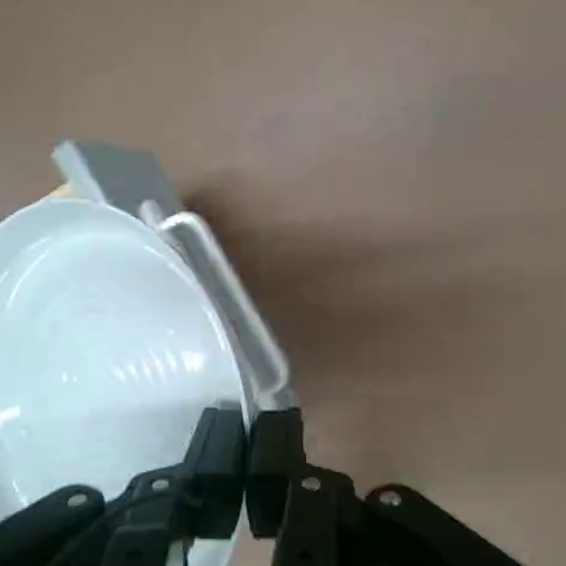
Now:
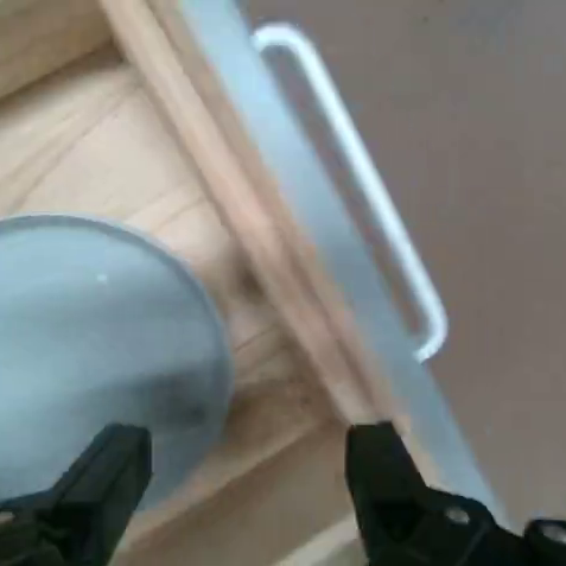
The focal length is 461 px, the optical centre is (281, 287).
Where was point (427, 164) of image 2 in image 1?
[410, 223]
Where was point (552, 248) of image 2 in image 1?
[535, 297]
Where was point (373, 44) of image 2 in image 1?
[362, 131]
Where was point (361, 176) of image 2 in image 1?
[233, 289]
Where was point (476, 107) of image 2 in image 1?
[456, 176]
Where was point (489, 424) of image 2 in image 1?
[468, 440]
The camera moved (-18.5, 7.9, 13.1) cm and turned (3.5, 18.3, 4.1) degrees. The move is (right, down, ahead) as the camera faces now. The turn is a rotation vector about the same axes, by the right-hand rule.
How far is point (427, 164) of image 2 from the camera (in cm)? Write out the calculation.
Same point in image 1: (410, 223)
Lens distortion: small
Without the rotation = (410, 223) rotated by (-3.5, -18.3, -4.1) degrees = (256, 250)
Disparity in x = 256 - 427 = -171 px
Pixels from centre = 256 - 281 = -25 px
Depth = (focal length * move right - pixels from centre * move ahead) / disparity = (461 * (-18.5) - (-25) * 13.1) / (-171) = (-8528.5 - (-327.5)) / (-171) = -8201 / (-171) = 48.0 cm
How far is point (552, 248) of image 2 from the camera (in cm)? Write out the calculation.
Same point in image 1: (535, 297)
Lens distortion: small
Without the rotation = (535, 297) rotated by (-3.5, -18.3, -4.1) degrees = (368, 311)
Disparity in x = 368 - 552 = -184 px
Pixels from centre = 368 - 281 = 87 px
Depth = (focal length * move right - pixels from centre * move ahead) / disparity = (461 * (-18.5) - 87 * 13.1) / (-184) = (-8528.5 - 1139.7) / (-184) = -9668.2 / (-184) = 52.5 cm
